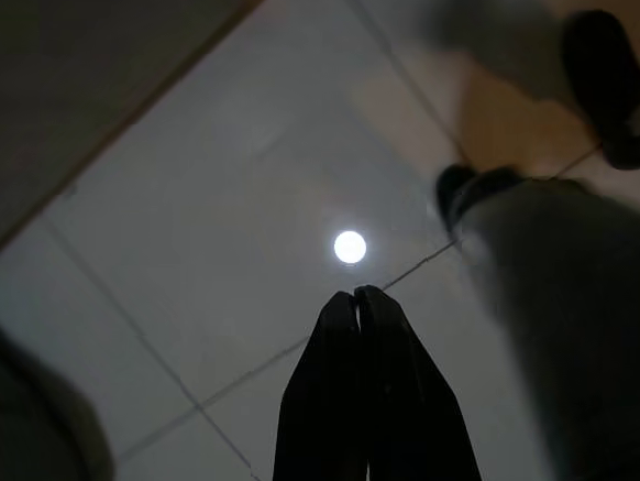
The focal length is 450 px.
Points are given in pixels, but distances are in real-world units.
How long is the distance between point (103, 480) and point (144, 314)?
1.133 feet

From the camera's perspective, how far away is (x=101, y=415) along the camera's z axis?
0.793 meters

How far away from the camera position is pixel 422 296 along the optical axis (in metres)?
0.644

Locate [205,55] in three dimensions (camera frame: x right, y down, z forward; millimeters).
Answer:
(-153, -246, 593)

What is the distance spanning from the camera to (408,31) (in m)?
0.570

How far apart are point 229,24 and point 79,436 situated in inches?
29.53

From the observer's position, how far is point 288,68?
0.597 meters

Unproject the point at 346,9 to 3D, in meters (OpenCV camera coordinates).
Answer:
(0.034, -0.296, 0.571)

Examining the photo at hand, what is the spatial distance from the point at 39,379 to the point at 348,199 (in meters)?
0.652

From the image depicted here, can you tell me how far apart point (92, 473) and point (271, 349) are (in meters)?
0.444

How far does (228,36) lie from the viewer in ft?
1.930

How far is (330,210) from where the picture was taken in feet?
2.096

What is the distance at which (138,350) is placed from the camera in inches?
29.42

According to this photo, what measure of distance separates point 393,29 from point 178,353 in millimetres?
596

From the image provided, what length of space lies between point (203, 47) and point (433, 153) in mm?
333

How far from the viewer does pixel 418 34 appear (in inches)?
22.23

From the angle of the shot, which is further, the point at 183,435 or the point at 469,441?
the point at 183,435

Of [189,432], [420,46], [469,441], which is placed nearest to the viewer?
[469,441]

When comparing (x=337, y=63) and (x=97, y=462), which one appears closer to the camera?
(x=337, y=63)

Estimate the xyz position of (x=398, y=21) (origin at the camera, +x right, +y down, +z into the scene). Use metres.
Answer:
(0.100, -0.281, 0.569)

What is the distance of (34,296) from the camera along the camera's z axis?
0.783 m

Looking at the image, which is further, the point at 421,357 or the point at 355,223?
the point at 355,223

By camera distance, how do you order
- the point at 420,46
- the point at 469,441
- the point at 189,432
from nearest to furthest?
the point at 469,441, the point at 420,46, the point at 189,432
